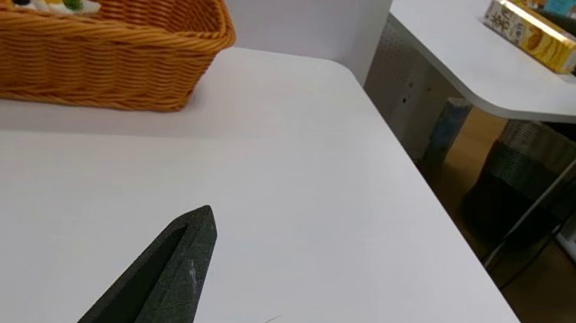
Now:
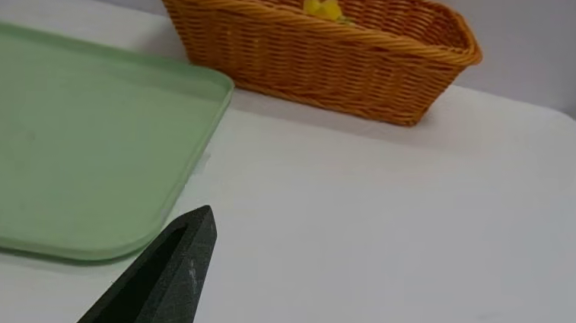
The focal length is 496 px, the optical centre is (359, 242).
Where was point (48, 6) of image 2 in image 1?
out of view
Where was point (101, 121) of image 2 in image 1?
out of view
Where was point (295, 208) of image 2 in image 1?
[53, 250]
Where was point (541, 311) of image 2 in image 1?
[319, 300]
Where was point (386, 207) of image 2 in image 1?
[158, 223]
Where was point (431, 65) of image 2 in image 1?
[182, 54]
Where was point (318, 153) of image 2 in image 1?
[72, 170]
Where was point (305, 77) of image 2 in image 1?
[38, 75]
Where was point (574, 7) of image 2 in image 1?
out of view
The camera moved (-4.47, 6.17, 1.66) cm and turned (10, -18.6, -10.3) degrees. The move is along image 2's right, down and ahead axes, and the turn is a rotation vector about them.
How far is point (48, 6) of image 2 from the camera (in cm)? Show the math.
Match in image 1: out of view, so can't triangulate
Depth ≈ 51.8 cm
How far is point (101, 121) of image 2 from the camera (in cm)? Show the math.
Match in image 1: out of view, so can't triangulate
Depth ≈ 35.8 cm
